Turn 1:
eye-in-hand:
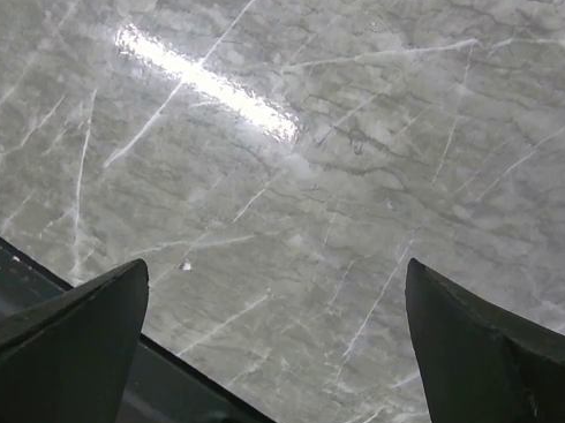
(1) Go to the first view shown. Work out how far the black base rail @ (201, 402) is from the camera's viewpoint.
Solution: It's roughly 32.8cm from the lens.
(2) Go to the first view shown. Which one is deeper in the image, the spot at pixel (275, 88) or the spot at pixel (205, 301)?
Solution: It's the spot at pixel (205, 301).
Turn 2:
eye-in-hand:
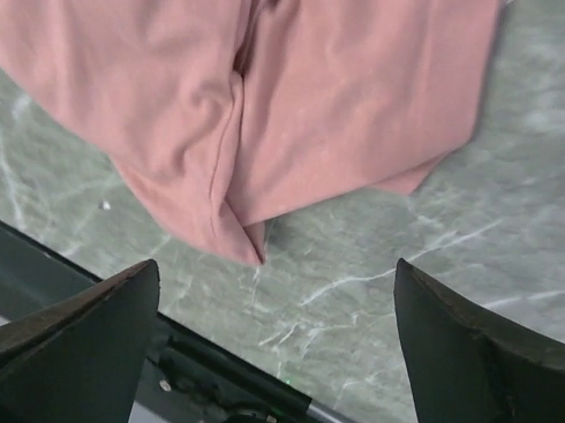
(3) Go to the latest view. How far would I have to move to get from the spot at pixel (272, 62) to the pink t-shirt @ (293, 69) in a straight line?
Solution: Approximately 1.0cm.
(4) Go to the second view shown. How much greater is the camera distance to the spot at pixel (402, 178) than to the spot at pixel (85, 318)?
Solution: 12.4cm.
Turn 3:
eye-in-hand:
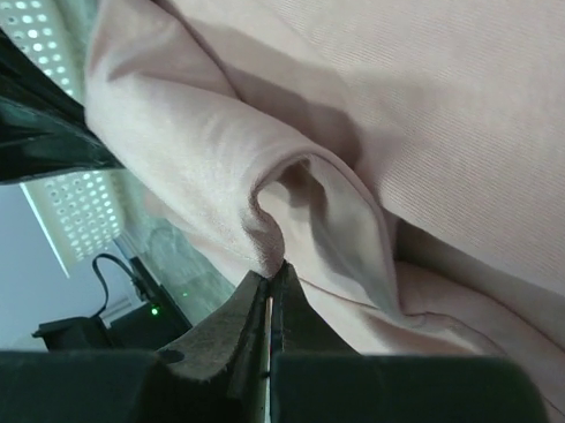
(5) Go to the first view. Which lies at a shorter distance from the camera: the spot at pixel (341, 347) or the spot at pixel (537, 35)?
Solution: The spot at pixel (537, 35), by the look of it.
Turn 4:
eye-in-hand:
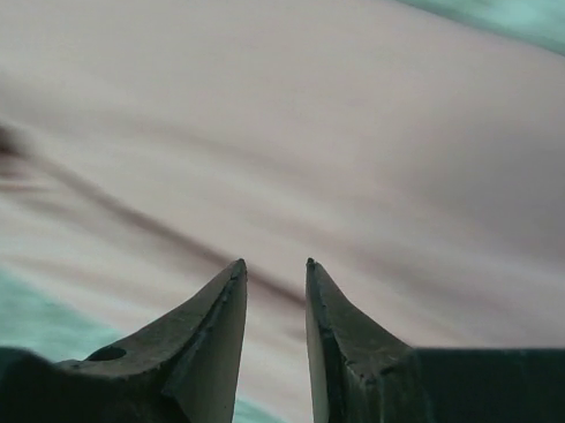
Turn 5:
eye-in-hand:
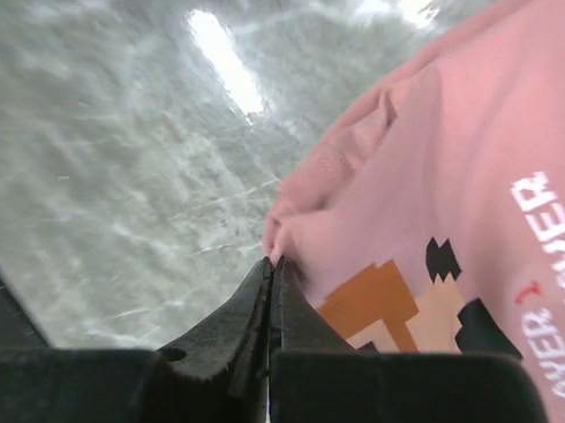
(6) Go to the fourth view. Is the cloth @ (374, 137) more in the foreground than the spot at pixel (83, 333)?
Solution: yes
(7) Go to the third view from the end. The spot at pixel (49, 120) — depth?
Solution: Looks like 23.2cm.
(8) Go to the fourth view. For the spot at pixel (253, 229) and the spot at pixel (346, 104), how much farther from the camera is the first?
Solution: Close to 4.6cm.
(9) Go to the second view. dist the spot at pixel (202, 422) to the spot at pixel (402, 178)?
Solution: That's roughly 28.8cm.
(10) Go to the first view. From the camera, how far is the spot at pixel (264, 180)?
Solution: The spot at pixel (264, 180) sits about 25.8cm away.
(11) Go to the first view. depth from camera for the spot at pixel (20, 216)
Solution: 33.2cm, roughly.
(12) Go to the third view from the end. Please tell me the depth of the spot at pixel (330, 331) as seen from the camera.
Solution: 8.9cm, roughly.
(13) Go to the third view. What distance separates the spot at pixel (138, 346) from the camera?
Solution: The spot at pixel (138, 346) sits about 50.9cm away.
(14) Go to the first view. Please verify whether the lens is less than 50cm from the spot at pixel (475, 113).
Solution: yes
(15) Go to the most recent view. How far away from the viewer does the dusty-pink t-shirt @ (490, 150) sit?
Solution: I'd estimate 17.8cm.
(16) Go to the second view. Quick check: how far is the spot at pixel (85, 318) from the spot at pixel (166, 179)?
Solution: It comes to 15.9cm.
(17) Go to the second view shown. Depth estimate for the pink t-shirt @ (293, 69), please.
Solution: It's roughly 20.7cm from the lens.
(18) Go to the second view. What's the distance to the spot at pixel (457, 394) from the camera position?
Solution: I'd say 9.0cm.
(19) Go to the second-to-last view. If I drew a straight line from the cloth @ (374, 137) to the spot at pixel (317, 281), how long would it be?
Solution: About 8.1cm.
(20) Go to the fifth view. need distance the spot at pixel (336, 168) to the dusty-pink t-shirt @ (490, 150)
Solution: About 6.8cm, straight-line.
